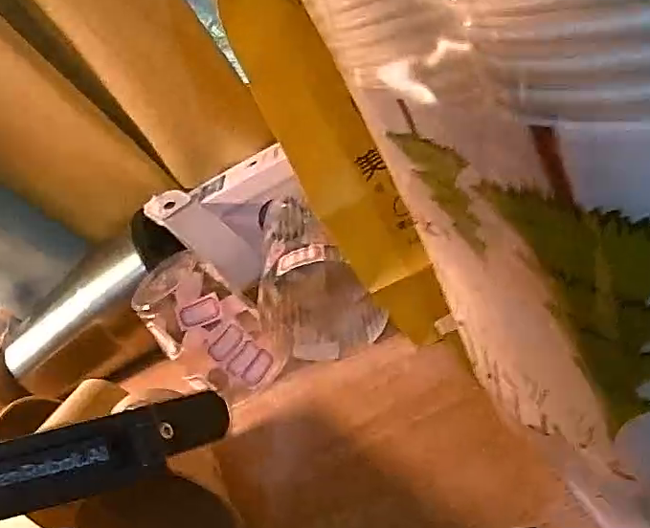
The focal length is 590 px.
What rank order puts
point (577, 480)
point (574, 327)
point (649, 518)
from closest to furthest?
point (574, 327), point (649, 518), point (577, 480)

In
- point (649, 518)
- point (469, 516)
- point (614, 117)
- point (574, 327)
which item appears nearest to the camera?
point (614, 117)

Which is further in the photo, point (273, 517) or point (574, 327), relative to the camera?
point (273, 517)

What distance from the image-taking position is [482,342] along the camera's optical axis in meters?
0.18

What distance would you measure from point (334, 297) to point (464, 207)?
0.18m

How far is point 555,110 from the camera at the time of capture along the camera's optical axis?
85 millimetres

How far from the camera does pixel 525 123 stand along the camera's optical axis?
9.3cm

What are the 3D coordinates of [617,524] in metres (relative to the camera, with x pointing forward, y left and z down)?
(0.161, -0.097, 0.080)

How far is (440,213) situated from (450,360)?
12.8 cm

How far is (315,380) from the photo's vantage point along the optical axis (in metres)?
0.31

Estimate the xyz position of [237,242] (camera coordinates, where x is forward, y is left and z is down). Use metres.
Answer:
(0.344, 0.051, -0.013)

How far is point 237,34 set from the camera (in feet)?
0.67

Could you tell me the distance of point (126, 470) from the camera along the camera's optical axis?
14.7 cm

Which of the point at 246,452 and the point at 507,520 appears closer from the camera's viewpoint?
the point at 507,520

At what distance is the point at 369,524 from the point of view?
221 millimetres

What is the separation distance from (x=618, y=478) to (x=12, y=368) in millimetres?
408

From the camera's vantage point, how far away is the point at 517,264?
12.7 centimetres

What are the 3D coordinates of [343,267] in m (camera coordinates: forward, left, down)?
(0.295, -0.009, 0.002)

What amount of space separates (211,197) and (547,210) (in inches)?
11.71

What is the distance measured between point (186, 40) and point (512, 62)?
300 mm

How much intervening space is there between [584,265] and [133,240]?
31.6cm

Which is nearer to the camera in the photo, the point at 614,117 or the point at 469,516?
the point at 614,117

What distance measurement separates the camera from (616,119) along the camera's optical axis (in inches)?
3.06
